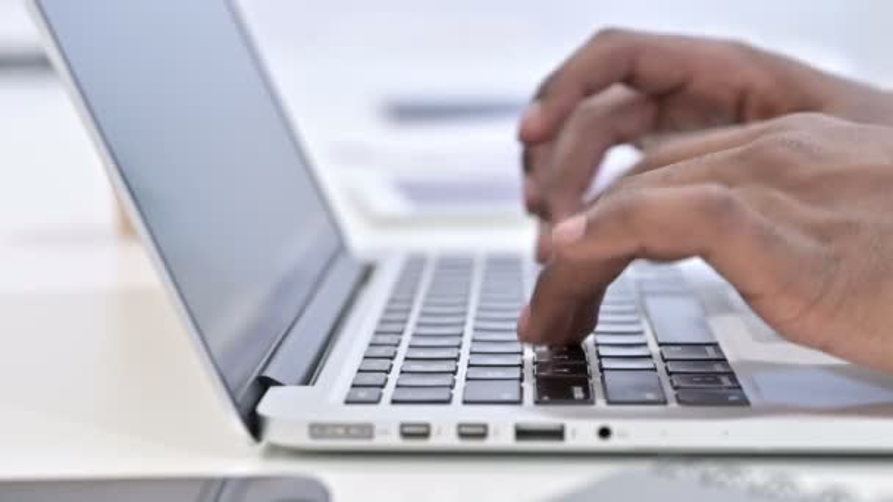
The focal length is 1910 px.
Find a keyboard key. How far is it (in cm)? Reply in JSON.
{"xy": [711, 398], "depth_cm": 49.9}
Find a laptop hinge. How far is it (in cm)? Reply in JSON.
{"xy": [315, 326], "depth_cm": 58.9}
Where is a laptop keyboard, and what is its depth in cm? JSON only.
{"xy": [492, 364], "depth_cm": 53.1}
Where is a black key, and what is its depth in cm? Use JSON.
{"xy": [677, 319], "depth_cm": 59.8}
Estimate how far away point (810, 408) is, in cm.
49.3
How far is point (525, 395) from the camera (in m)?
0.50
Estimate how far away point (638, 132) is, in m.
0.77
